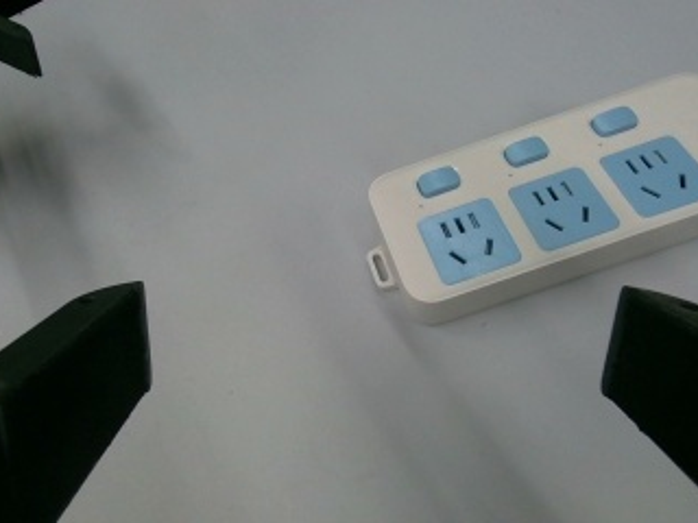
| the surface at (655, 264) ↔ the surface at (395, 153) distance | 5 inches |
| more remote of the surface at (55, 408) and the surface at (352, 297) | The surface at (352, 297) |
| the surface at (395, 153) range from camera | 11 inches |
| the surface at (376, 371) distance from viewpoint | 8 inches |
